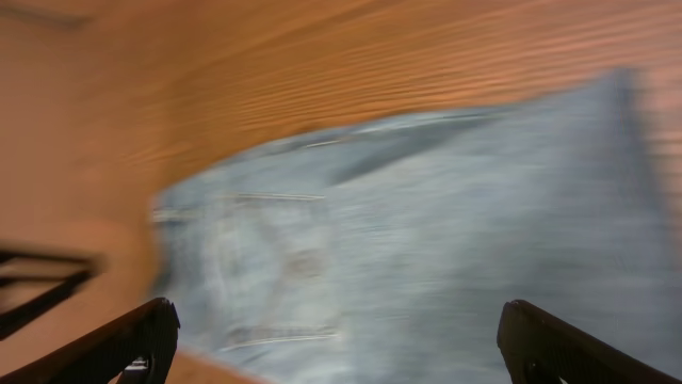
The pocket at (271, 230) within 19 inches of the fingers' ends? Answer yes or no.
yes
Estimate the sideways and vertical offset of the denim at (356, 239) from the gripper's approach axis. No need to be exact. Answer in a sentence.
To center the denim at (356, 239) on the tool axis, the gripper moves 1 inch right and 3 inches down.
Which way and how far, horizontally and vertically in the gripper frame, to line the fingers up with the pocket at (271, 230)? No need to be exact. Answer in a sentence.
The sideways and vertical offset from the gripper's axis to the pocket at (271, 230) is 3 inches left and 4 inches down.
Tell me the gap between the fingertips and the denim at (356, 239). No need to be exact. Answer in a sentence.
The Euclidean distance from the gripper fingertips to the denim at (356, 239) is 7 inches.
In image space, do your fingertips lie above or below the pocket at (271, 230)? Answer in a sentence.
The fingertips appear below the pocket at (271, 230) in the image.
